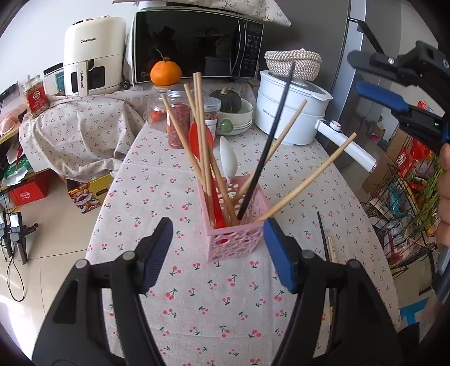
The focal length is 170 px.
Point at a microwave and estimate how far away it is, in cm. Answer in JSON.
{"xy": [197, 45], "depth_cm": 43.3}
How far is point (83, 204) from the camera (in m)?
0.53
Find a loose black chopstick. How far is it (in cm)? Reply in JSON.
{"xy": [324, 238], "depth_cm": 26.5}
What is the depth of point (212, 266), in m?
0.23
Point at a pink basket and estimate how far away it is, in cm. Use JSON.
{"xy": [233, 239], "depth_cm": 19.1}
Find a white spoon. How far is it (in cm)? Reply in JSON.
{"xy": [228, 159], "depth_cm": 19.8}
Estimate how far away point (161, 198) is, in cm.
30.3
